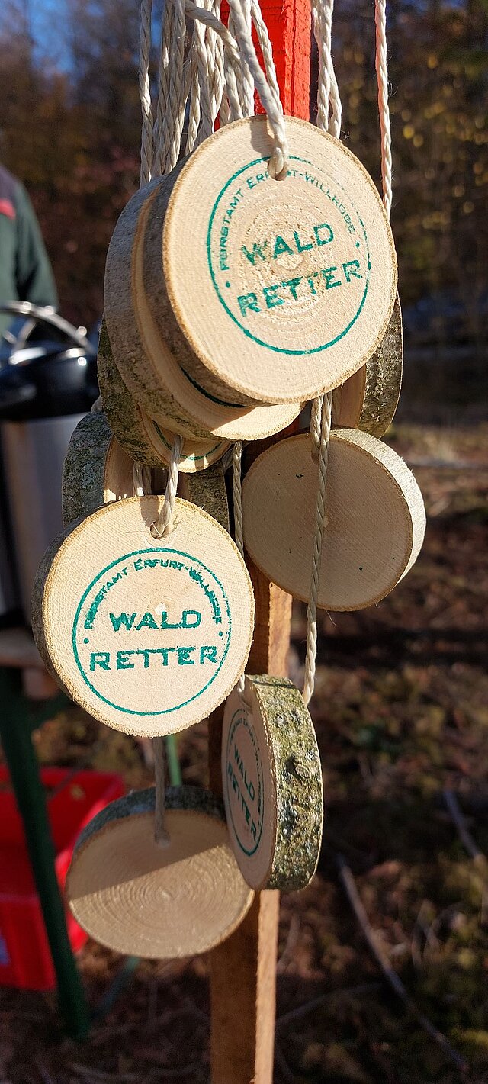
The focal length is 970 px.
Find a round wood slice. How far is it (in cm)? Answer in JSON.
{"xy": [266, 267], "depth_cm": 22.0}
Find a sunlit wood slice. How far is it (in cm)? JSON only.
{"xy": [155, 352], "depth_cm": 22.5}
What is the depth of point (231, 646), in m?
0.254
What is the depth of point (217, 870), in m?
0.298
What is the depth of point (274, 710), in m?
0.266
